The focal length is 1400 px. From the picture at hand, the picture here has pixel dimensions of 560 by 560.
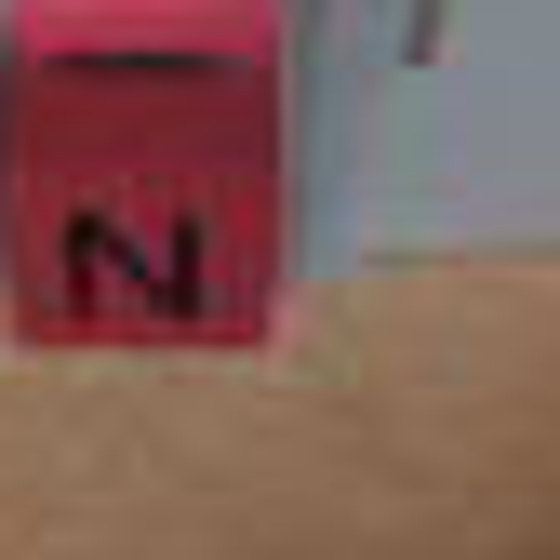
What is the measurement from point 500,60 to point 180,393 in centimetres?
12.4

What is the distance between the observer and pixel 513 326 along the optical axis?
0.413 meters

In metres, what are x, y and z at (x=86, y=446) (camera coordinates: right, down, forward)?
(-0.051, 0.044, 0.372)

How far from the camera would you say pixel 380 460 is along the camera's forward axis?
0.383m

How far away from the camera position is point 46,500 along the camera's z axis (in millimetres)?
363

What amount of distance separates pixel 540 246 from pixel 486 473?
0.079m

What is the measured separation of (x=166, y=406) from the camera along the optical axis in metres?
0.381

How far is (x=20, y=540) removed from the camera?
357 mm

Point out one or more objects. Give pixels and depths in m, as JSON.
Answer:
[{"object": "cork table", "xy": [153, 540], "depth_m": 0.362}]

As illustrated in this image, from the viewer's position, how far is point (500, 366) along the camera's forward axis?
0.404 m

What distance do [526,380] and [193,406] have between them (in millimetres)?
95

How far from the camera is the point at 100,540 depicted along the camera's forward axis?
0.360 m

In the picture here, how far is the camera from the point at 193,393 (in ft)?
1.261

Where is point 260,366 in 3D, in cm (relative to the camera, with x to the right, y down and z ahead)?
(-0.6, 2.4, 39.2)

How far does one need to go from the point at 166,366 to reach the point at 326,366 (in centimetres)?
4.5
